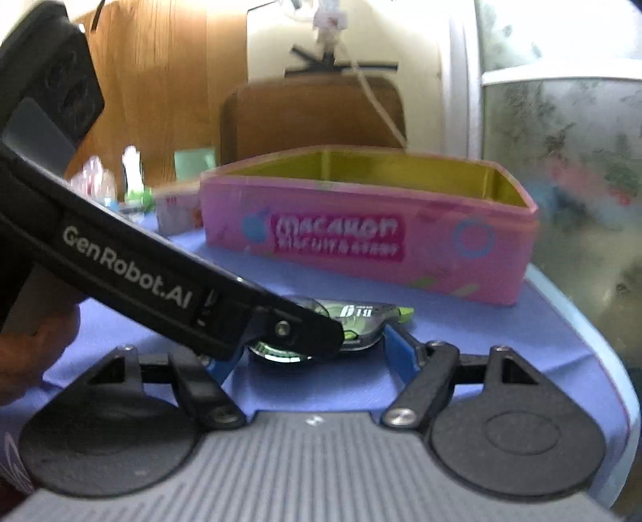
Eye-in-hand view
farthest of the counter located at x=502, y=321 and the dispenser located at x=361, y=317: the counter
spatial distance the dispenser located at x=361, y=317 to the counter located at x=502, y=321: 5 inches
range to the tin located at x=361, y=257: 8 inches
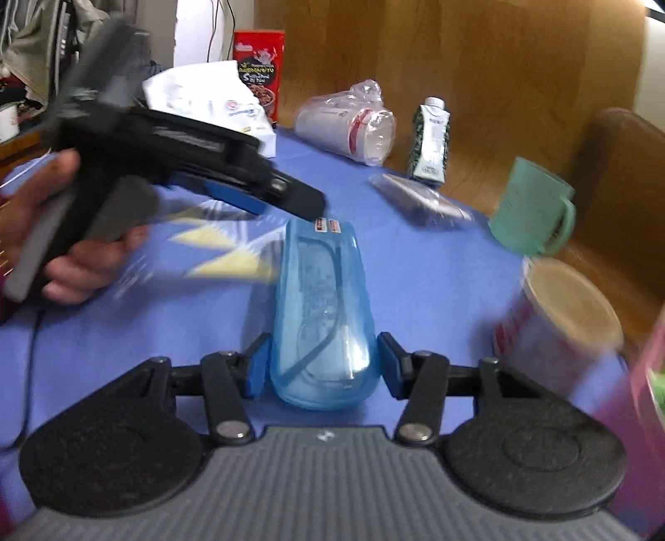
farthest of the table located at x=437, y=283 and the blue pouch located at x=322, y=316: the table
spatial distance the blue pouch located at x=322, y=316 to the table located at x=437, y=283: 5 inches
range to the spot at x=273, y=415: 4 inches
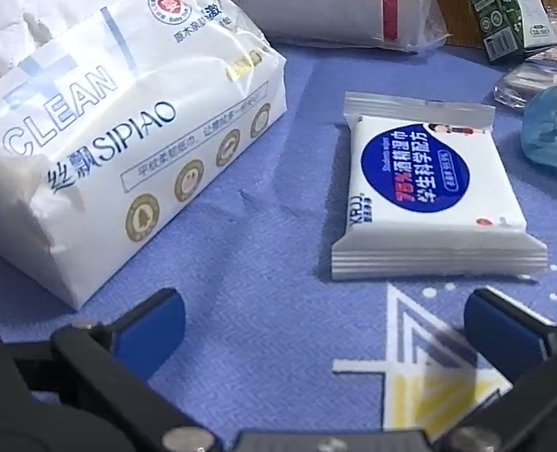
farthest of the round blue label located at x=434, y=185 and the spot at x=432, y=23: the spot at x=432, y=23
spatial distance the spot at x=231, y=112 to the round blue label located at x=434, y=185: 3 inches
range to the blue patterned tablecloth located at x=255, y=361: 6 inches
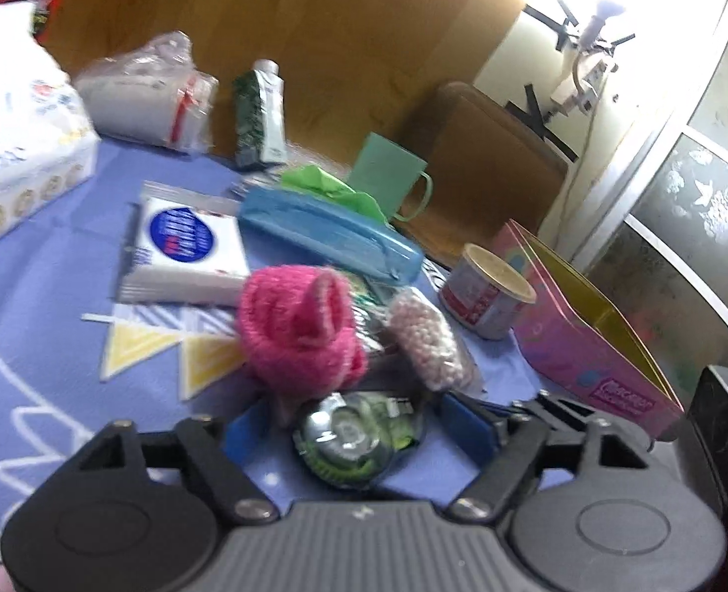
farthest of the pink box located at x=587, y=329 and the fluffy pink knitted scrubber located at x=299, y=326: the pink box
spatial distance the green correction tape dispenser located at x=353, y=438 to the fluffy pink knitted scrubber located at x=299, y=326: 2 inches
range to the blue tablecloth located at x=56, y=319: 5 inches
